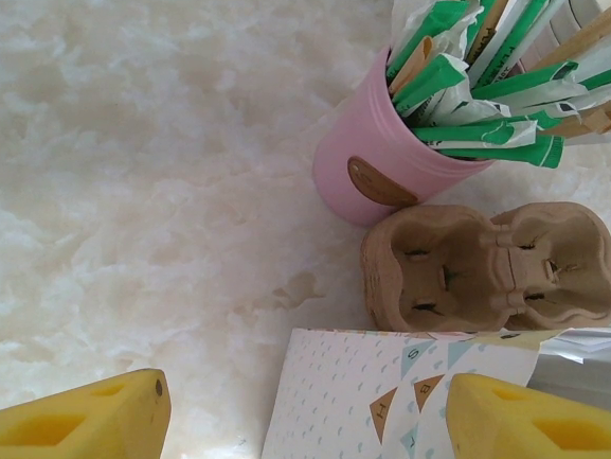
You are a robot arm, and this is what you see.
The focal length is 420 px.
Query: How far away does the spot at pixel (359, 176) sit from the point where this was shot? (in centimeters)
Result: Depth: 31cm.
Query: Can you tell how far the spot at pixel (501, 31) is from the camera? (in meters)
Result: It's roughly 0.26m from the lens.
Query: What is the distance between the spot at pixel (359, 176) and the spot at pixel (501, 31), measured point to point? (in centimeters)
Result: Close to 13cm.
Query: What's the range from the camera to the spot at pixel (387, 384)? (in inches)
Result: Roughly 6in.
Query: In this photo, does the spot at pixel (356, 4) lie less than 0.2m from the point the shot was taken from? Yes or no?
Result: No.
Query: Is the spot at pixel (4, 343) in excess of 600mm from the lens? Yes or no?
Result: No.
